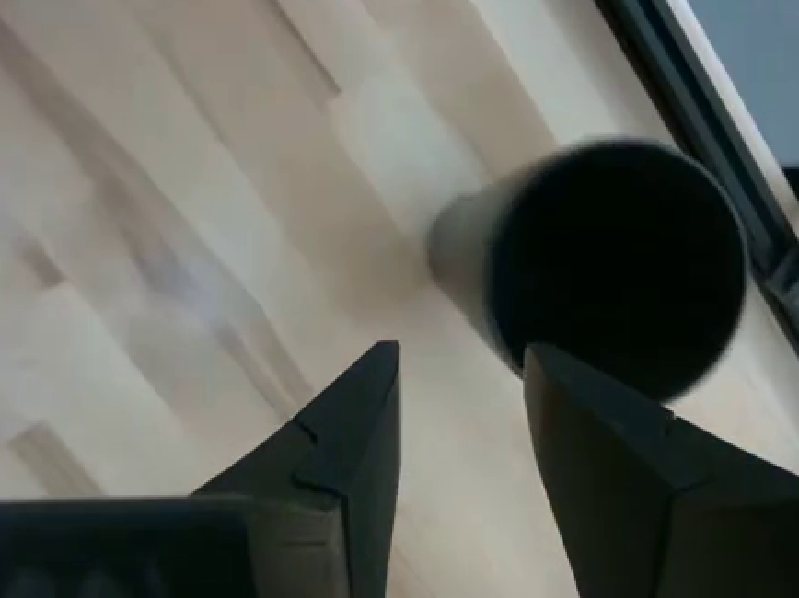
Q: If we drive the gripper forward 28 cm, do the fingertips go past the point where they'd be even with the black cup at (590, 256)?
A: Yep.
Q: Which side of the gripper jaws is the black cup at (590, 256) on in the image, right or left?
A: Right.
